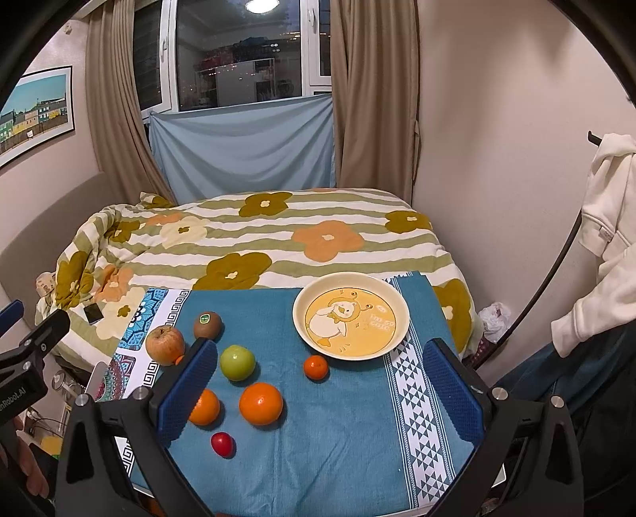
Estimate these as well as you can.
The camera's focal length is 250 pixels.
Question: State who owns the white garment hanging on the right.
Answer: Can't tell from the photo.

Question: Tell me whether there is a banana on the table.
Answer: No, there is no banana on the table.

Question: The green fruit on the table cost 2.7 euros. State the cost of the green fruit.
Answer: The green fruit cost 2.7 euros.

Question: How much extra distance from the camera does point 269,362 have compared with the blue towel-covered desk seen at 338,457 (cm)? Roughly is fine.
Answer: Around 12 cm, I think.

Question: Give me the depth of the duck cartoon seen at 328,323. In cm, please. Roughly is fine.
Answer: Depth: 43 cm.

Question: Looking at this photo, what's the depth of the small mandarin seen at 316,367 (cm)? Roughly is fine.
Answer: I'd estimate 33 cm.

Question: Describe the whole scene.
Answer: A table covered with a patterned blue cloth stands in front of a bed, with several round fruits and a plate with a cartoon on it. The bed has a striped, floral cover, and behind it is a window with brown curtains and a blue cloth hung below. Dark gripper jaws with blue pads reach in from the edges.

